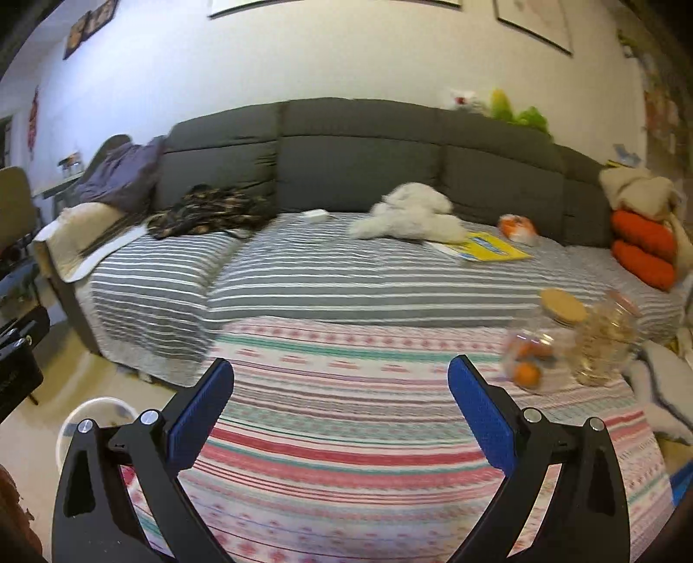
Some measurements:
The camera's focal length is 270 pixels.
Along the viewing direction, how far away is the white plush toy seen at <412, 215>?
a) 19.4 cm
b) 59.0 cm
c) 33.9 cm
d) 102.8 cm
b
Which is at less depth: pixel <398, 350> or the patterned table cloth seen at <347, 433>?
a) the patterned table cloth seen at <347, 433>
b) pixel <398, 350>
a
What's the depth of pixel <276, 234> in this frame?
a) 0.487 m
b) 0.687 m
b
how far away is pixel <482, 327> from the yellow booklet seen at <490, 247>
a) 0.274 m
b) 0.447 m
a
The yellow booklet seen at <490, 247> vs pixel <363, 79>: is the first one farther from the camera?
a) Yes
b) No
b
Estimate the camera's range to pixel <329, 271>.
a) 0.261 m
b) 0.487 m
b
